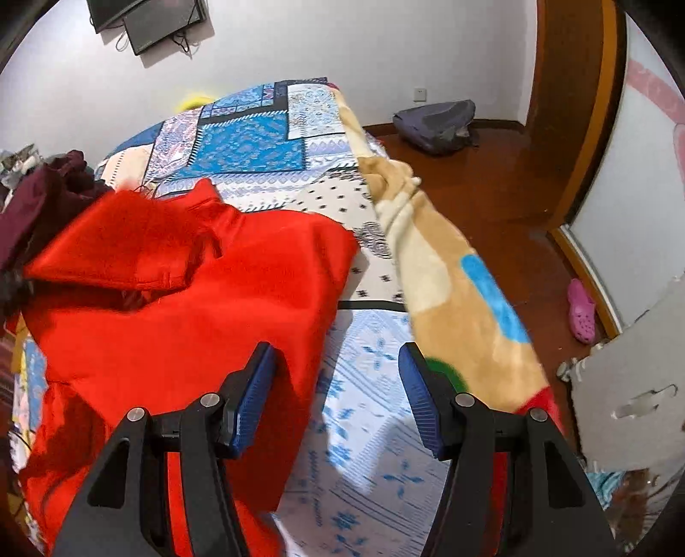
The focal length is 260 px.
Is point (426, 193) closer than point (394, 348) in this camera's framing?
No

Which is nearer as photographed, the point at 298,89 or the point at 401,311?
the point at 401,311

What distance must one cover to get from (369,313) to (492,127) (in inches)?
78.09

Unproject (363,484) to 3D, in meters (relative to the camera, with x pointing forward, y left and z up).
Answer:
(0.099, -0.014, -0.097)

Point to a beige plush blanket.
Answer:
(454,296)

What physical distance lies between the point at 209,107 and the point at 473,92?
1.574 metres

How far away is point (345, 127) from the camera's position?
1.601ft

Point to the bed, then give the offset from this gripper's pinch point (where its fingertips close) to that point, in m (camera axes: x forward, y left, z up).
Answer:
(368, 369), offset (0.012, -0.018, -0.011)

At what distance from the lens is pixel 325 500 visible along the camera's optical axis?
0.095m

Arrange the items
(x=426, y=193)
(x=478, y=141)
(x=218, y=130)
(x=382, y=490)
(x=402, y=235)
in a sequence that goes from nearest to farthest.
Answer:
(x=382, y=490)
(x=402, y=235)
(x=218, y=130)
(x=426, y=193)
(x=478, y=141)

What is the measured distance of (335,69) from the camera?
104.6cm

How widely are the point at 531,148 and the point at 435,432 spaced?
78.83 inches

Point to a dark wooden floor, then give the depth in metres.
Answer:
(492, 180), 1.085 metres

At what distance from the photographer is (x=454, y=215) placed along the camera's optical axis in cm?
98.6

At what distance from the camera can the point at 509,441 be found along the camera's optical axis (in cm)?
5.7

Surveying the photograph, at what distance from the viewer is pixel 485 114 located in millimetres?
1318

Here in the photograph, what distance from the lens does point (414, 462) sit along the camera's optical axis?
0.348ft

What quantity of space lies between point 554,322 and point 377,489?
0.939m

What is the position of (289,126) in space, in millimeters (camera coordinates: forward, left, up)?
(505, 99, 347)

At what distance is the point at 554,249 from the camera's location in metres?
0.821
